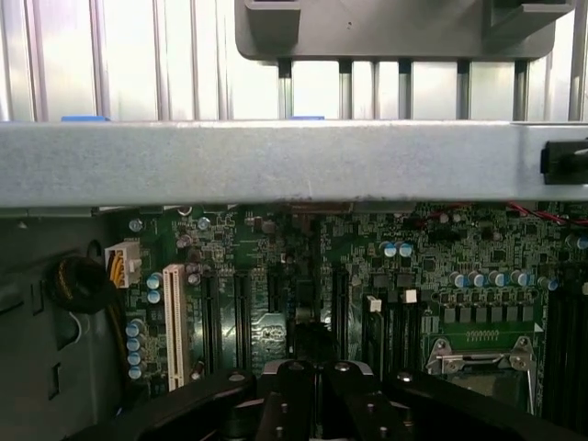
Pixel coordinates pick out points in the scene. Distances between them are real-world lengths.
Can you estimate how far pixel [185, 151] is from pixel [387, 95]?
About 20.1cm

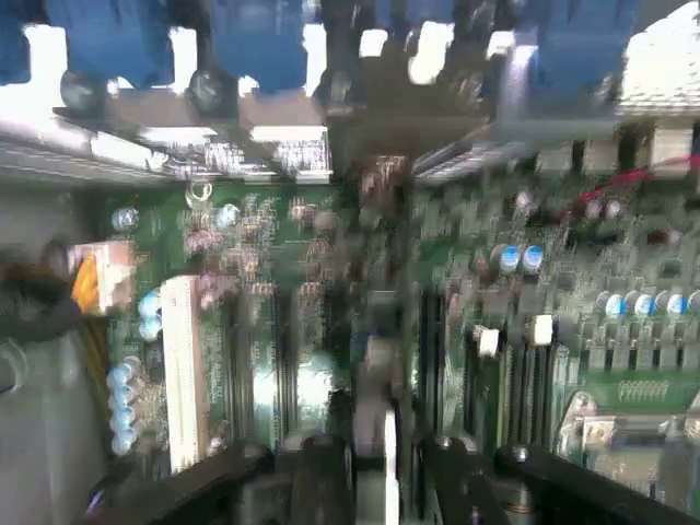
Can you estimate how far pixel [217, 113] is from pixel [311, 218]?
About 10.8cm

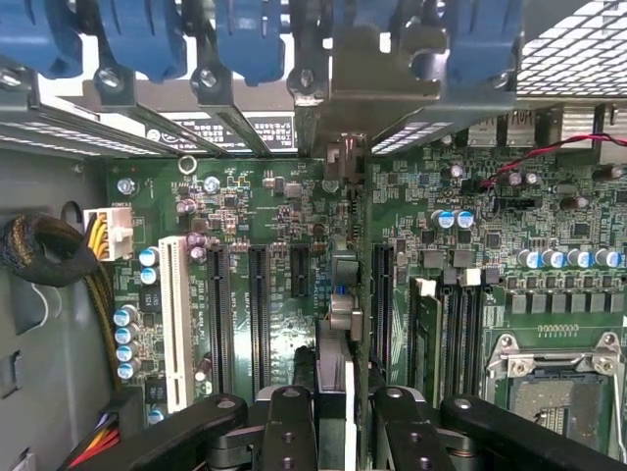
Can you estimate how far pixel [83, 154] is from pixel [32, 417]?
About 10.7cm

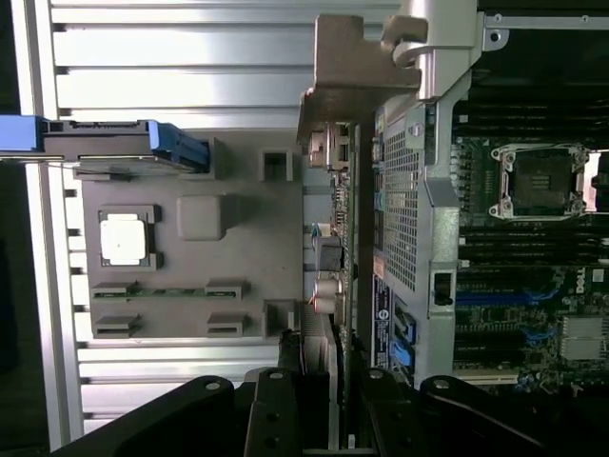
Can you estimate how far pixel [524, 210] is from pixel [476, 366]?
About 16.5cm

